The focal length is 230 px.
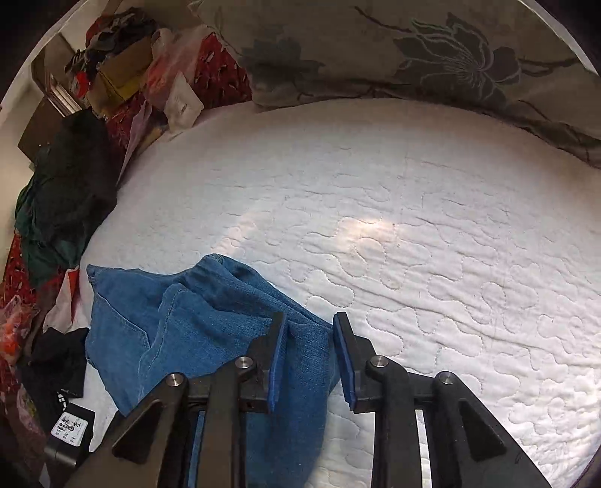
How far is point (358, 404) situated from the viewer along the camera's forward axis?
65 millimetres

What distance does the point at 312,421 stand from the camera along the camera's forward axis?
10.2 cm

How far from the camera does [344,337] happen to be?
98 mm

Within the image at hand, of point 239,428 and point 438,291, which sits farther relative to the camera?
point 438,291

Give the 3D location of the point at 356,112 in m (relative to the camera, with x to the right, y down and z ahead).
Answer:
(0.060, -0.182, 0.246)

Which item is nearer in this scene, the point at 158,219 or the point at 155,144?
the point at 158,219

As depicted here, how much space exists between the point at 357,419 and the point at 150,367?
0.513 feet

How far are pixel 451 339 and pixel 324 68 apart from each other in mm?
328

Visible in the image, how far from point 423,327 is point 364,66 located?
28.3 centimetres

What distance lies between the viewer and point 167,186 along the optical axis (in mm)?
323

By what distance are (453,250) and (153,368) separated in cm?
24.0

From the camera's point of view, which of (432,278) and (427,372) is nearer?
(427,372)

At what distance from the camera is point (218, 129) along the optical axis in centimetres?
36.5

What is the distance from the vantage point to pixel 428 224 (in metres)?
0.15

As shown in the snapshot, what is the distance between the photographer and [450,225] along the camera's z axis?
147mm

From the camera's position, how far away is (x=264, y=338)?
0.317 ft

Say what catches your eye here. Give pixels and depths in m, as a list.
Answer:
- bed cover (413, 233): 0.155 m

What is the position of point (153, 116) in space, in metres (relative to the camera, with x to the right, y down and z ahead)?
(-0.485, -0.442, 0.507)
